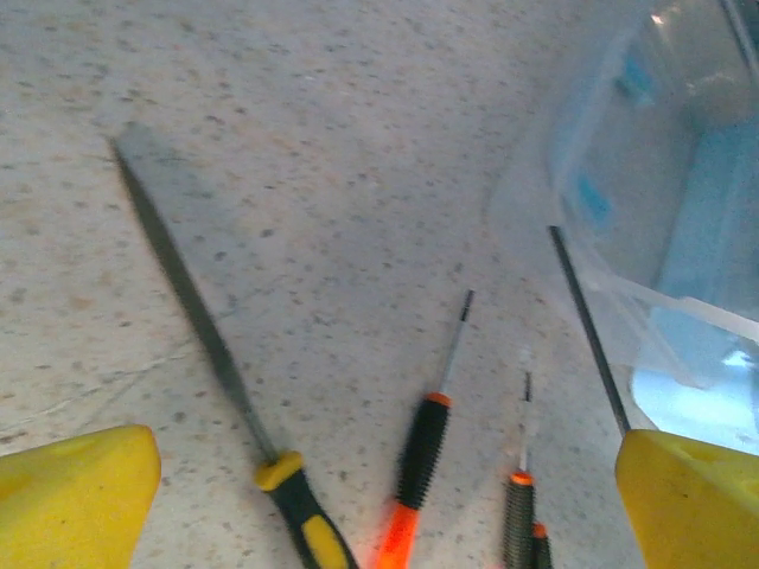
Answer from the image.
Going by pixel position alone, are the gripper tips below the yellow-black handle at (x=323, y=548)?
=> no
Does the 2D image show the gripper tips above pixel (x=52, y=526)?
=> yes
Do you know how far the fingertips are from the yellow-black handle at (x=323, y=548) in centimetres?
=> 8.4
